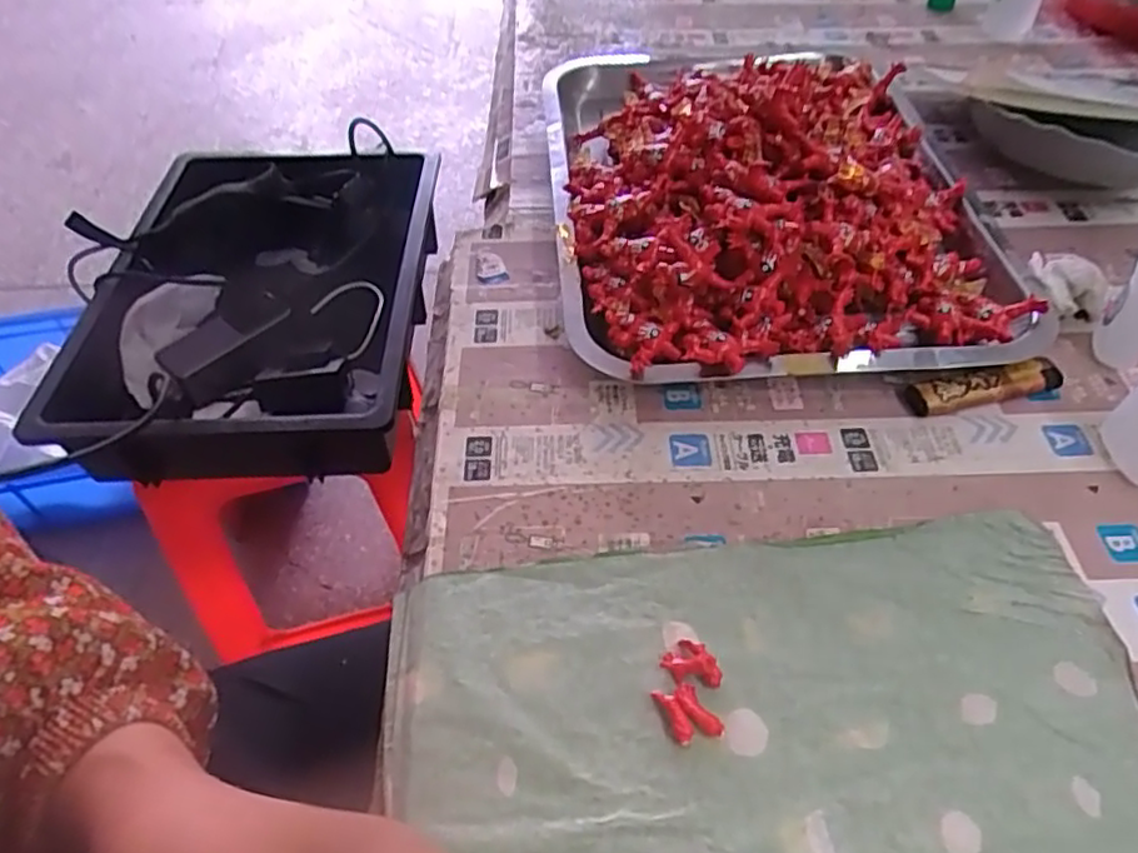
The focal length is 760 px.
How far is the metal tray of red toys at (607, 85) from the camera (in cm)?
48.8
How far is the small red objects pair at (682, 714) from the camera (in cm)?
29.6
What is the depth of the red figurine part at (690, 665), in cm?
30.5
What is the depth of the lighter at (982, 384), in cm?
39.7
